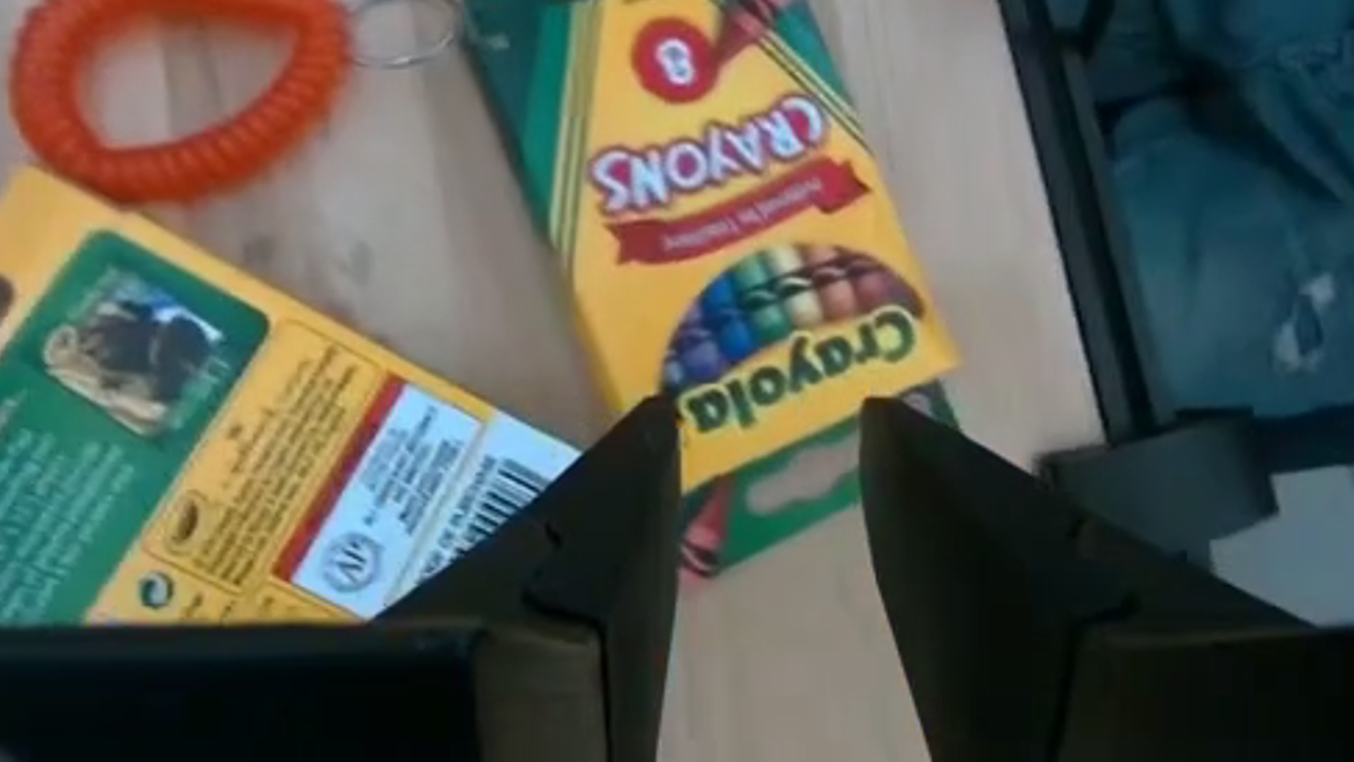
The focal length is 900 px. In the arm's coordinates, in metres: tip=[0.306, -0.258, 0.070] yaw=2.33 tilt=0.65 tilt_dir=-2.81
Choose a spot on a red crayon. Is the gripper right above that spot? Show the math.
Red crayon: pixel (752, 15)
Where the gripper would land: (625, 449)
Offset right in the image ≈ 0.021 m
Offset up in the image ≈ 0.088 m
Image right, in the arm's axes = (cos(yaw), sin(yaw)) = (cos(2.33), sin(2.33)) = (-0.688, 0.725)
Image up, in the arm's axes = (-sin(yaw), cos(yaw)) = (-0.725, -0.688)
Move = offset right × image right + offset up × image up = 0.021 × (-0.688, 0.725) + 0.088 × (-0.725, -0.688) = (-0.078, -0.045) m
New position = tip + move = (0.306, -0.258) + (-0.078, -0.045) = (0.228, -0.303) m
Length of the move = √((-0.078)² + (-0.045)²) = 0.090 m
Lined up (within 0.02 m)? 0.090 ≥ 0.02, so no
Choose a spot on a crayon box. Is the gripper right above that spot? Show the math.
Crayon box: pixel (671, 109)
Where the gripper would land: (625, 449)
Offset right in the image ≈ 0.005 m
Offset up in the image ≈ 0.064 m
Image right, in the arm's axes = (cos(yaw), sin(yaw)) = (cos(2.33), sin(2.33)) = (-0.688, 0.725)
Image up, in the arm's axes = (-sin(yaw), cos(yaw)) = (-0.725, -0.688)
Move = offset right × image right + offset up × image up = 0.005 × (-0.688, 0.725) + 0.064 × (-0.725, -0.688) = (-0.050, -0.040) m
New position = tip + move = (0.306, -0.258) + (-0.050, -0.040) = (0.256, -0.298) m
Length of the move = √((-0.050)² + (-0.040)²) = 0.064 m
Lined up (within 0.02 m)? 0.064 ≥ 0.02, so no
